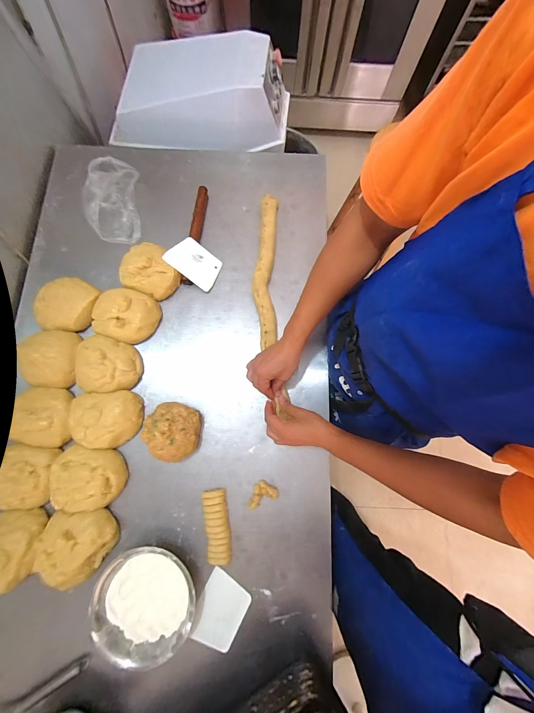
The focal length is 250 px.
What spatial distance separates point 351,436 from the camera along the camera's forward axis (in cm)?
46.9

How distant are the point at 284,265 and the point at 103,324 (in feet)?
1.521

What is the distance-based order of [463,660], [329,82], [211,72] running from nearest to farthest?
1. [463,660]
2. [211,72]
3. [329,82]

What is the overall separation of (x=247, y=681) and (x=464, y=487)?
551 mm

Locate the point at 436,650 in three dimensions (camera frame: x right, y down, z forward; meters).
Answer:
(0.260, 0.451, 0.390)

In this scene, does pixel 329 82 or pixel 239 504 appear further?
pixel 329 82

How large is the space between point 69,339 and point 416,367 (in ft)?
2.309

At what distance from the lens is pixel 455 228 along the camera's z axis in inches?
9.30

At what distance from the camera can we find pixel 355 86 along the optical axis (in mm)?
1360

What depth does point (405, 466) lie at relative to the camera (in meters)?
0.394

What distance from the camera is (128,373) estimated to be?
1.902 ft

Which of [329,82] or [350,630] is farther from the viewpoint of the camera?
[329,82]

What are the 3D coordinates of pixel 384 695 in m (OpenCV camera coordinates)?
(0.174, 0.499, 0.374)

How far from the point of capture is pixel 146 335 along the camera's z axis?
1.971 ft

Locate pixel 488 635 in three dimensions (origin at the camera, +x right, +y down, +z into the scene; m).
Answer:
(0.370, 0.467, 0.424)

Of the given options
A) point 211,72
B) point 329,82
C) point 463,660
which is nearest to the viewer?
point 463,660

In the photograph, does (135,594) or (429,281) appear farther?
(135,594)

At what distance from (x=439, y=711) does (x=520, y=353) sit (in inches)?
19.06

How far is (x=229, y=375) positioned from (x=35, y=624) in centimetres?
63.5

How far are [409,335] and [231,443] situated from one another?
43.6cm

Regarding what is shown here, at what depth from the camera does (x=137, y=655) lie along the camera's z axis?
0.467m

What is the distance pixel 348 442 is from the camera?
1.503ft

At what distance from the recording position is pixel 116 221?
0.675 meters
